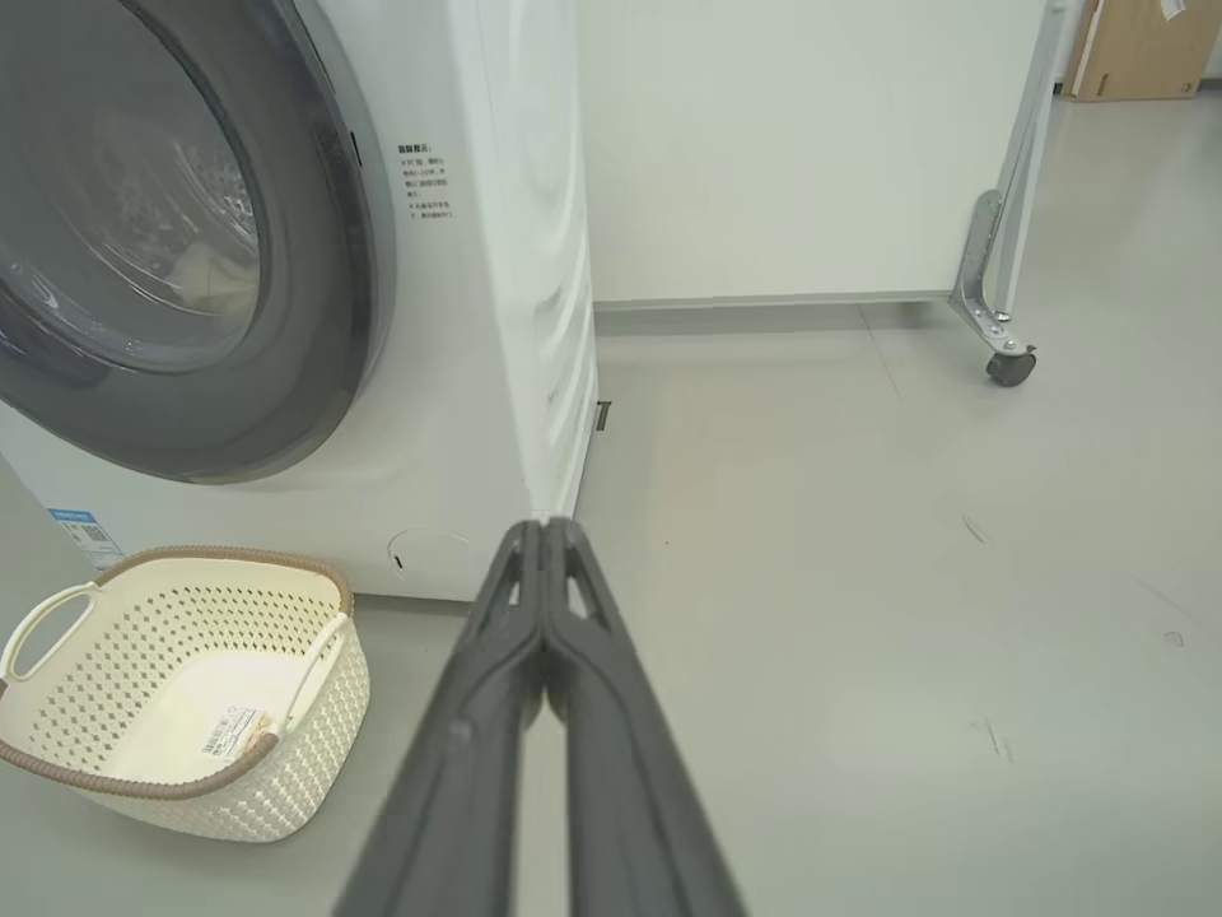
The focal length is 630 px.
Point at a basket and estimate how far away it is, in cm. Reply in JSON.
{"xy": [185, 708], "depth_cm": 63.3}
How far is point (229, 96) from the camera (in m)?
0.365
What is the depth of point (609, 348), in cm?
114.1
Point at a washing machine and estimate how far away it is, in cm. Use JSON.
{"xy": [275, 231], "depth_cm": 41.5}
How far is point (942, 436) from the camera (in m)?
0.839
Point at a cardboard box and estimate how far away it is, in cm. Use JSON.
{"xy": [1146, 40], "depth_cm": 211.6}
